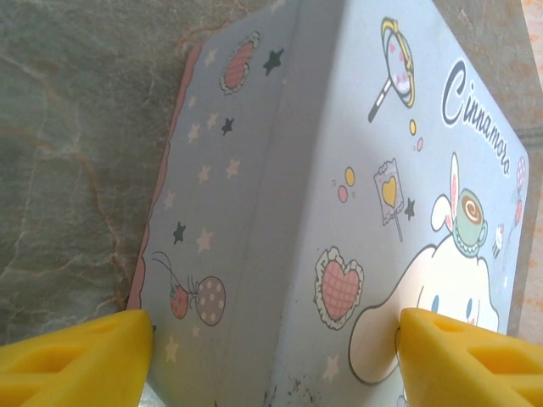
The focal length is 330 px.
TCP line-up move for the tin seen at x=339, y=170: Right 1.4 cm, up 4.9 cm.
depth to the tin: 6.8 cm.
